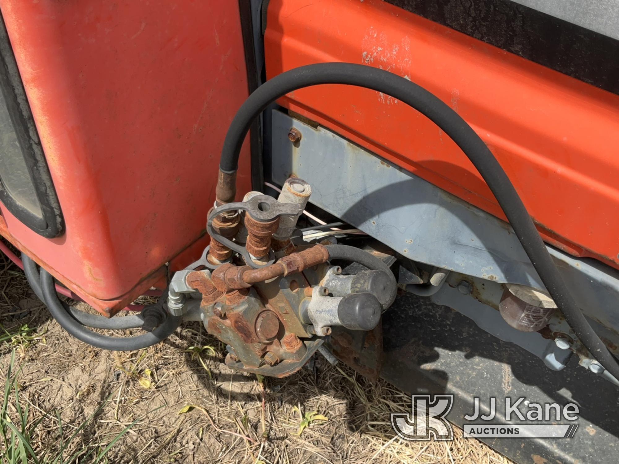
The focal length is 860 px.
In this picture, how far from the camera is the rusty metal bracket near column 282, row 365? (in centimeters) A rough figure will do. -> approximately 131 cm
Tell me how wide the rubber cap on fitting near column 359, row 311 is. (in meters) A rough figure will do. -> approximately 0.05 m
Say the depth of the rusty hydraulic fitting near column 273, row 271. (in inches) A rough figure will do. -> approximately 47 in
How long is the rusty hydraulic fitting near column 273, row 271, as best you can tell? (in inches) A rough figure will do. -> approximately 7 in
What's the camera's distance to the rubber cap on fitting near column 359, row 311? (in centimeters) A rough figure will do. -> approximately 116 cm
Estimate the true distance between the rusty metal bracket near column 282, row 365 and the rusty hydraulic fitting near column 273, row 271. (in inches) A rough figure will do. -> approximately 7 in
